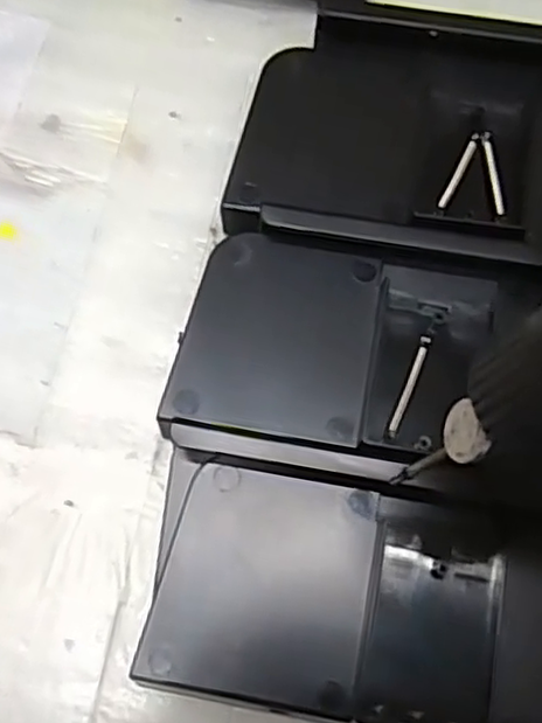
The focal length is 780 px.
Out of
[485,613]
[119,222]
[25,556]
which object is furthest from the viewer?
[119,222]

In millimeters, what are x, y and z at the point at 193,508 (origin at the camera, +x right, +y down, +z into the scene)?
(-24, 46, 245)

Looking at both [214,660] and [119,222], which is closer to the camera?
[214,660]

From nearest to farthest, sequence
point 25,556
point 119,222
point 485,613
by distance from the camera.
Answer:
point 485,613, point 25,556, point 119,222

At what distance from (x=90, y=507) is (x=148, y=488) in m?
0.020

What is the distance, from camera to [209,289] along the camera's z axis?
0.265 meters

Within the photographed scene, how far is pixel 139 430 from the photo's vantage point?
0.880ft

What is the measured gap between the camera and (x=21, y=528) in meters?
0.259

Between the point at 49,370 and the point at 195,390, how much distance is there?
0.194 feet

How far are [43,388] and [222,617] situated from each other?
0.331 ft

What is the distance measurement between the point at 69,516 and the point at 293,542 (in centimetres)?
7.6

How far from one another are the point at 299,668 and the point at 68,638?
0.076m

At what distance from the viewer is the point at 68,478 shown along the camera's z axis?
263mm

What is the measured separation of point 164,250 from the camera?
0.941 ft

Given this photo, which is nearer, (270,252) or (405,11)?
(270,252)

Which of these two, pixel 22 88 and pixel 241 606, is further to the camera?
pixel 22 88

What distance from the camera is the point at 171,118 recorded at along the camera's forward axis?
0.301 m

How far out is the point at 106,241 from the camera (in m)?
0.289

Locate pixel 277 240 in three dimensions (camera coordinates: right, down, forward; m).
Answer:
(0.002, -0.042, 0.271)

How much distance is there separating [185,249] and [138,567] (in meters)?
0.113

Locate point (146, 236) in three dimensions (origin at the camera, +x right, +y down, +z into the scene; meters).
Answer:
(-0.046, -0.046, 0.289)

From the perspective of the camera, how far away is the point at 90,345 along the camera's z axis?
28.0 cm

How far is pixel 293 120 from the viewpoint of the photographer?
28.1 cm
